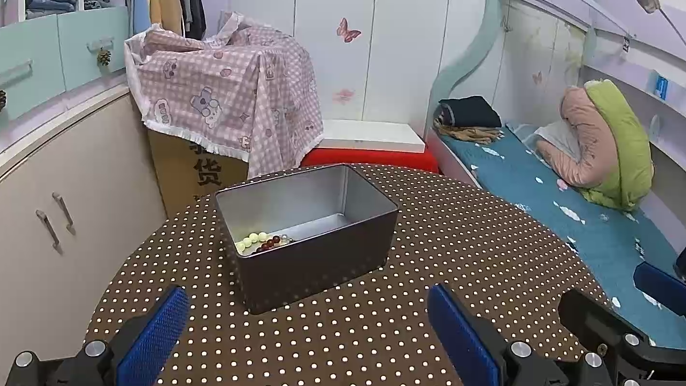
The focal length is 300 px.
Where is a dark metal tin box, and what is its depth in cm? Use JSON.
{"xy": [332, 203], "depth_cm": 33.6}
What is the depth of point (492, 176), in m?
1.054
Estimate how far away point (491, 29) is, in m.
1.222
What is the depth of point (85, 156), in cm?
61.8
